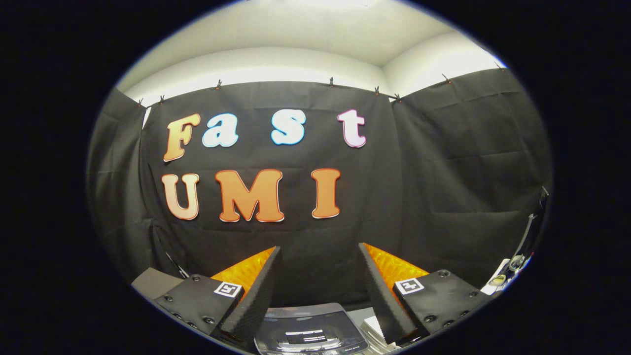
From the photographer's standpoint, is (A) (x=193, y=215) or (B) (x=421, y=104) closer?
(A) (x=193, y=215)

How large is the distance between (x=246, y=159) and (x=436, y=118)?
1.34 m

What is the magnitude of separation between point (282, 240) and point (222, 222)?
14.80 inches

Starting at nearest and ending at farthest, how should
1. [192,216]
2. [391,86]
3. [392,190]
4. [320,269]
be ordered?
1. [192,216]
2. [320,269]
3. [392,190]
4. [391,86]

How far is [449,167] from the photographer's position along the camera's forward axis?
79.1 centimetres

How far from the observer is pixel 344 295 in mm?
921

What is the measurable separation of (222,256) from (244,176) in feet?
2.02

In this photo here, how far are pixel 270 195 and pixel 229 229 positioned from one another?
34.7 centimetres

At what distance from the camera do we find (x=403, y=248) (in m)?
1.02

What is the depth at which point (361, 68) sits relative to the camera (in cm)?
156.8

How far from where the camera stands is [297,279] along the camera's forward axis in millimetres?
854

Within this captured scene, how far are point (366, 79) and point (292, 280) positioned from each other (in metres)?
2.50

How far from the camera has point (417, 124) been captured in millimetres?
1011

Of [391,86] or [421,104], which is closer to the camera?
[421,104]

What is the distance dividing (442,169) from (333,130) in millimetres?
813

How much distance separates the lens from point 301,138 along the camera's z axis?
0.92 metres

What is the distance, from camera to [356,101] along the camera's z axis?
42.61 inches

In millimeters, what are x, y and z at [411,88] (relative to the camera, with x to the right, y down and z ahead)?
(1083, -1250, 1306)

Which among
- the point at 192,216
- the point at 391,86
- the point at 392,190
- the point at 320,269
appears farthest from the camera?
the point at 391,86

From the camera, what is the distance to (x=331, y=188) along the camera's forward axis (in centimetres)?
94.5

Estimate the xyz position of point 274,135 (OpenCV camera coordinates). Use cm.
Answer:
(-26.4, -30.6, 86.9)

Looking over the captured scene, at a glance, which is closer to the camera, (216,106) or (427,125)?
(216,106)

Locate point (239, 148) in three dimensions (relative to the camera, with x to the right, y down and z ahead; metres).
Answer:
(-0.459, -0.211, 0.803)
